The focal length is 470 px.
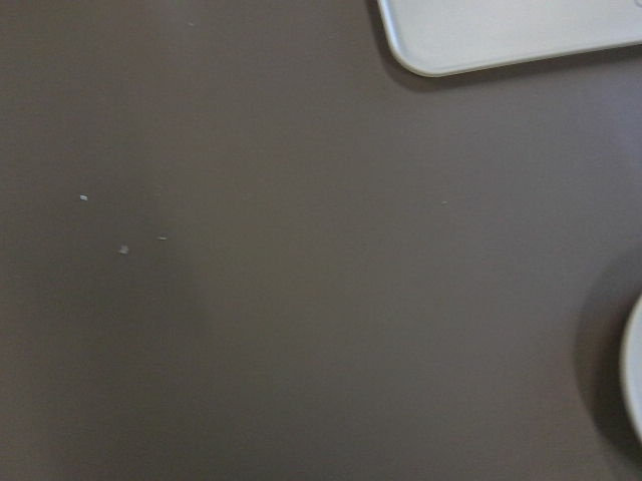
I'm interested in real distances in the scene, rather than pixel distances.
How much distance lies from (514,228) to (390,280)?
102 millimetres

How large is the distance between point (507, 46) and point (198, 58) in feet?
0.790

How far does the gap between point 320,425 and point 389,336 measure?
0.256ft

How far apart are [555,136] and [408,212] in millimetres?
133

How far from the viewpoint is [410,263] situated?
1.119 feet

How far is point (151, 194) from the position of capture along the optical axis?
0.336 metres

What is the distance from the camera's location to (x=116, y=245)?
1.080 feet

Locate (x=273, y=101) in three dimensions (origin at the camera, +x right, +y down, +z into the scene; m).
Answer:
(-0.036, -0.107, 0.352)

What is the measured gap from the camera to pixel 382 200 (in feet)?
1.137

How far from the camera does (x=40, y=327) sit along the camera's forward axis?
0.318 metres

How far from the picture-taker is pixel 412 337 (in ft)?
1.095

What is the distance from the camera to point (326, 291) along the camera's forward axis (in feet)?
1.098

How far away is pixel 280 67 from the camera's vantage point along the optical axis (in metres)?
0.356

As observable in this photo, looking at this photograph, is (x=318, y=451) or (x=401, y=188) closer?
(x=318, y=451)

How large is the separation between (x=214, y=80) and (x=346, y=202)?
0.136 m

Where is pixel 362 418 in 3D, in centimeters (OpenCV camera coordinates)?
(2.9, 12.2, 32.4)

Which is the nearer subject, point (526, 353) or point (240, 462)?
point (240, 462)

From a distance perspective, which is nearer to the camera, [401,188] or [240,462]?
[240,462]

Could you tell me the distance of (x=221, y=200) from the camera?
0.339 m

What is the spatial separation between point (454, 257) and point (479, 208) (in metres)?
0.042

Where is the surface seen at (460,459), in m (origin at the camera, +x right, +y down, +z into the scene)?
(0.097, 0.151, 0.324)
